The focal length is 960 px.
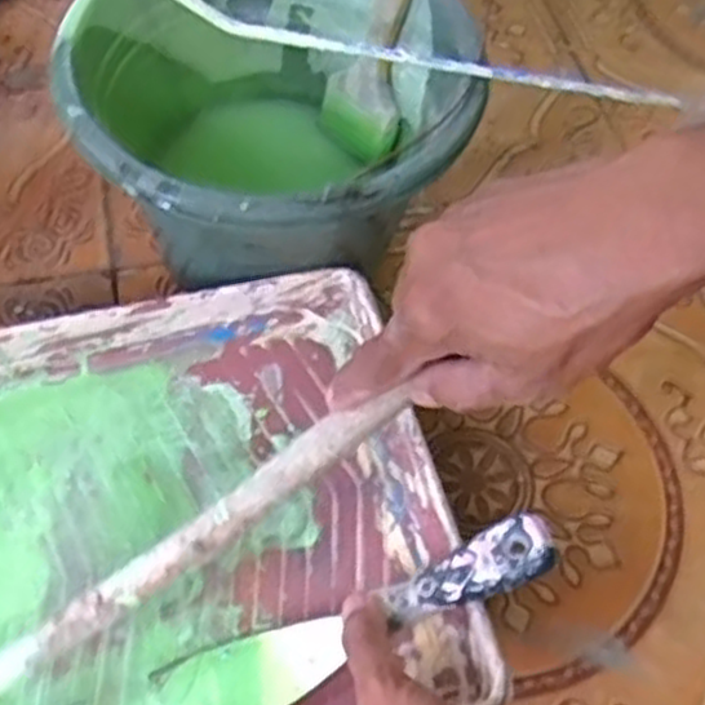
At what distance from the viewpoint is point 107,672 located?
1.579ft

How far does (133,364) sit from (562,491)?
0.275 m

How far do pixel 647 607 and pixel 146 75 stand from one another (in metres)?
0.462

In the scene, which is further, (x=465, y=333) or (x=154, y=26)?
(x=154, y=26)

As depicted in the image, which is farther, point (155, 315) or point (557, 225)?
point (155, 315)

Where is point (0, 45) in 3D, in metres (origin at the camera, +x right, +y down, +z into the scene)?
(-0.295, -0.257, 0.796)

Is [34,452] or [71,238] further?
[71,238]

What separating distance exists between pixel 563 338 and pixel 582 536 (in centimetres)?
30.9

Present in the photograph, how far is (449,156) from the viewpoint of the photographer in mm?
529

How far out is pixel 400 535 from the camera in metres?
0.494

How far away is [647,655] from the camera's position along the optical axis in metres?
0.548

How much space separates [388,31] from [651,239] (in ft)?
1.233

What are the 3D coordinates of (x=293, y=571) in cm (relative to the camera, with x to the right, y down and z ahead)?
(-3.0, 11.3, 49.7)

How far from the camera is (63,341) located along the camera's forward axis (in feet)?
1.841

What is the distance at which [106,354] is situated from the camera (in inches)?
22.88

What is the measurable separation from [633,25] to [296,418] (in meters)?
0.530

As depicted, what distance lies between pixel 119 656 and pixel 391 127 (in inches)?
14.92

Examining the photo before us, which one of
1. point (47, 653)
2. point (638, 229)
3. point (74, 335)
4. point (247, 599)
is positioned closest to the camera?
point (638, 229)

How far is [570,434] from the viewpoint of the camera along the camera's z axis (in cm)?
62.3

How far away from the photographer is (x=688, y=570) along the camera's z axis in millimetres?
577

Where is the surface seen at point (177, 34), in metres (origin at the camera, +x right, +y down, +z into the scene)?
(-0.117, -0.214, 0.640)

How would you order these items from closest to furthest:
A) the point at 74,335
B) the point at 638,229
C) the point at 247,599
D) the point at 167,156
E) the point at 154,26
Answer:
the point at 638,229 → the point at 247,599 → the point at 74,335 → the point at 154,26 → the point at 167,156

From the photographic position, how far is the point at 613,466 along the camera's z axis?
24.10 inches
